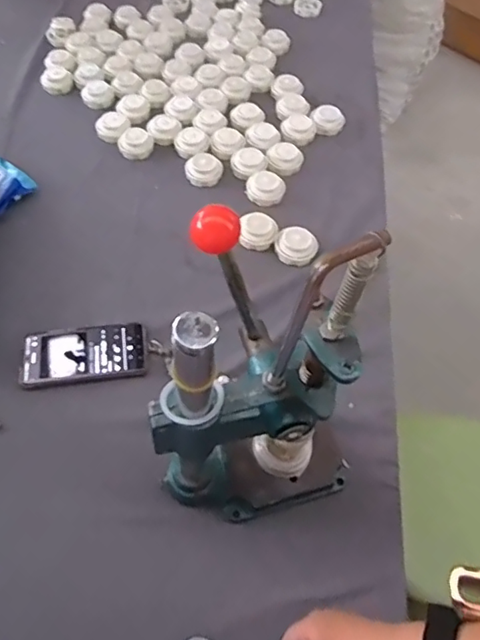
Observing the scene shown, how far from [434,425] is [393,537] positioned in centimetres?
46.2

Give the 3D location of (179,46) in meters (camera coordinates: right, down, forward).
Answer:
(-0.142, -0.646, 1.148)

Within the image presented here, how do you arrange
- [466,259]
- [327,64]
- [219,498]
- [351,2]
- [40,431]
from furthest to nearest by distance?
[466,259] → [351,2] → [327,64] → [40,431] → [219,498]

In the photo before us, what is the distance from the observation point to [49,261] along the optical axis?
803 mm

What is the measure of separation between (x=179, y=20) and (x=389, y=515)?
3.710 feet

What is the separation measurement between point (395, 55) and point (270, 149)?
1449 millimetres

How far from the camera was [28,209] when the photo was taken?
89.4 centimetres

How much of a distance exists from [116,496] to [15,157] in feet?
2.240

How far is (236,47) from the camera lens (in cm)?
113.2

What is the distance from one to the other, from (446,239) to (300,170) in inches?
45.52

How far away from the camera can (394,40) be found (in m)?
2.008

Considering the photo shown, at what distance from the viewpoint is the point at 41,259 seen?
0.804 m

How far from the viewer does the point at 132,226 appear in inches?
33.28

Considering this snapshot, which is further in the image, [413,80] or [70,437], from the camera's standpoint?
[413,80]

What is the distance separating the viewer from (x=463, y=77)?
2421 mm

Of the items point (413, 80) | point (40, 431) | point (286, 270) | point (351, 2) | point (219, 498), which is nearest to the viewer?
point (219, 498)

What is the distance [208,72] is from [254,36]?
0.175m

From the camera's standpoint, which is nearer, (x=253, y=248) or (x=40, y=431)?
(x=40, y=431)

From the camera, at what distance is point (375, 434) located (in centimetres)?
72.7

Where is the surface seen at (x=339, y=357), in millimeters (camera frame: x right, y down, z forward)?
(73, 25, 412)

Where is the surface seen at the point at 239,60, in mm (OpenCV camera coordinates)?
(-1, -585, 1111)

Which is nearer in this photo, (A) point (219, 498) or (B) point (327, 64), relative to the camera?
(A) point (219, 498)

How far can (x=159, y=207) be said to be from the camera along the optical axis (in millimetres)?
887
